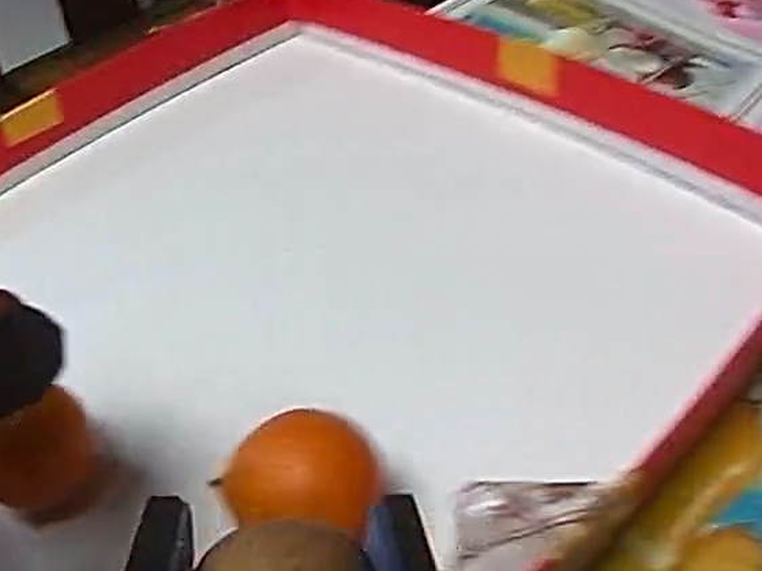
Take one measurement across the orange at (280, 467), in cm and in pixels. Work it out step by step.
Actual size: about 3.1 cm
Edges: (224, 462), (383, 477)
Size in the image = sqrt((383 - 224)^2 + (477 - 462)^2) = 160 px
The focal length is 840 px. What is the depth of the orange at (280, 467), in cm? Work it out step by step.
Distance = focal length * actual size / size in the image = 840 * 3.1 / 160 = 16.3 cm
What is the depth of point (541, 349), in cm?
20.8
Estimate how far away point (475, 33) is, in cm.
28.9
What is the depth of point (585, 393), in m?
0.194
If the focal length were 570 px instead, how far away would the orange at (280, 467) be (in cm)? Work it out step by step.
Distance = focal length * actual size / size in the image = 570 * 3.1 / 160 = 11.0 cm
